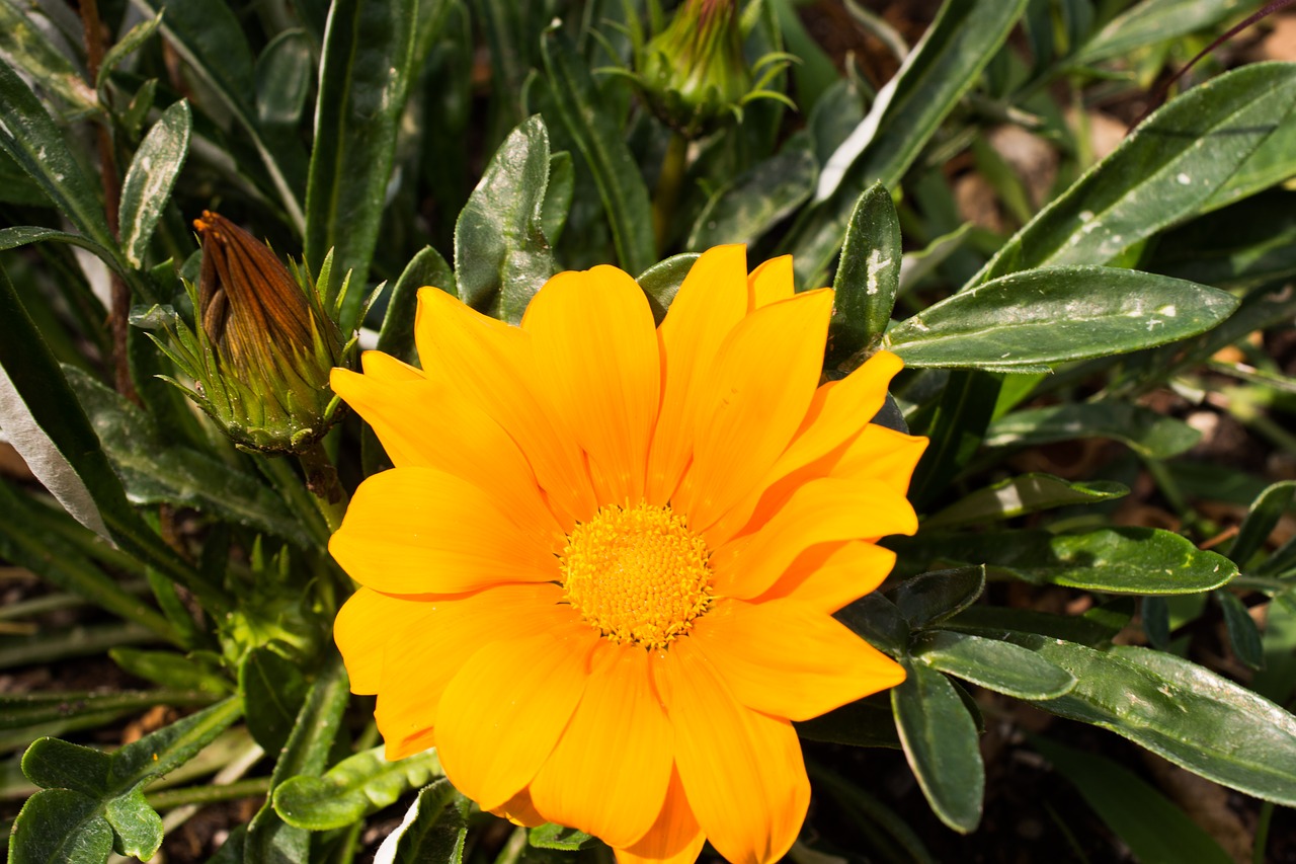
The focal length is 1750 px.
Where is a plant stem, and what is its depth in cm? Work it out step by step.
Position in the image: (209, 793)
Endpoints: (148, 800), (268, 785)
Apparent span = sqrt((268 - 148)^2 + (800 - 785)^2) = 121 px
Real span: about 1.7 cm
Distance = focal length * real span / apparent span = 1750 * 1.7 / 121 = 24.6 cm
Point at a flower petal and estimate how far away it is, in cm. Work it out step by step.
Position in the image: (693, 357)
Endpoints: (651, 502), (723, 248)
Apparent span = sqrt((723 - 651)^2 + (502 - 248)^2) = 264 px
Real span: about 3.1 cm
Distance = focal length * real span / apparent span = 1750 * 3.1 / 264 = 20.5 cm
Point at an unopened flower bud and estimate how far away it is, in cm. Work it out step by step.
Position in the image: (259, 342)
Endpoints: (216, 213), (293, 452)
Apparent span = sqrt((293 - 216)^2 + (452 - 213)^2) = 251 px
Real span: about 2.9 cm
Distance = focal length * real span / apparent span = 1750 * 2.9 / 251 = 20.2 cm
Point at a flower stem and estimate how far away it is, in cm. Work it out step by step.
Position in the image: (669, 188)
Endpoints: (657, 253), (679, 134)
Apparent span = sqrt((679 - 657)^2 + (253 - 134)^2) = 121 px
Real span: about 2.0 cm
Distance = focal length * real span / apparent span = 1750 * 2.0 / 121 = 28.9 cm
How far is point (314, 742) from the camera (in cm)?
23.7
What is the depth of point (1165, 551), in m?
0.223
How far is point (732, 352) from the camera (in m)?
0.201
